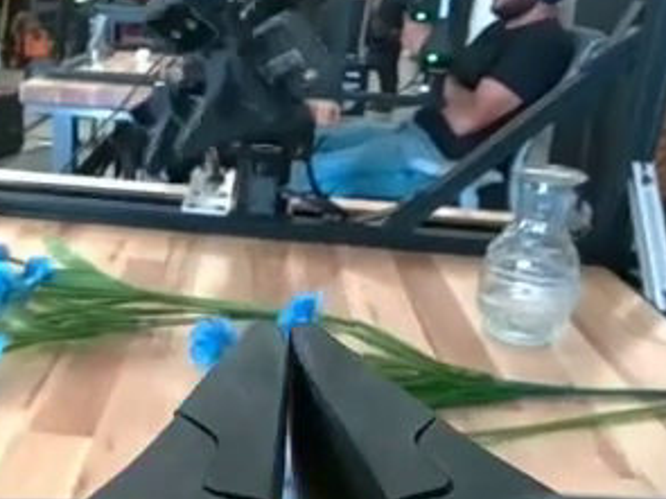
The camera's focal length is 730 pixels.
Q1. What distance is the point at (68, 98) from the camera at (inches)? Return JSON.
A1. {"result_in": 67.7}

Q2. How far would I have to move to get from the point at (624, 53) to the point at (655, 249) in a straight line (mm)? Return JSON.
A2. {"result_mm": 190}

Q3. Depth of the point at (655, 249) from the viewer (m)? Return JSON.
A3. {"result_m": 0.740}

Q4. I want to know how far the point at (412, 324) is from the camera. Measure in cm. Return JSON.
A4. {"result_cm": 61.3}

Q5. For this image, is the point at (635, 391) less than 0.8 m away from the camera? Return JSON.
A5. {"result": true}

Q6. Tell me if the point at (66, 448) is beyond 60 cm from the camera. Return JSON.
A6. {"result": false}

